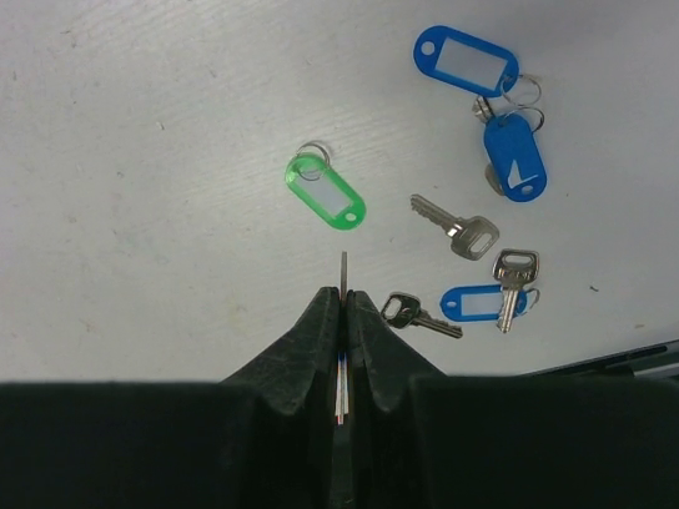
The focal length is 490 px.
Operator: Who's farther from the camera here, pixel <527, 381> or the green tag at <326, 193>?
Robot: the green tag at <326, 193>
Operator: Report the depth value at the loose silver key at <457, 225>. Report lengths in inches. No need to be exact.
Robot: about 10in
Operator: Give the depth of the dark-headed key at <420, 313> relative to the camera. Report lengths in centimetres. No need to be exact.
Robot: about 29cm
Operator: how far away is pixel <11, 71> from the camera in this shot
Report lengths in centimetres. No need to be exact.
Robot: about 23cm
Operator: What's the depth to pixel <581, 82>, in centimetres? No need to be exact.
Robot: about 22cm
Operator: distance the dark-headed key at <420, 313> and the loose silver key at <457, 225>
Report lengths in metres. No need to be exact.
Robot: about 0.06m
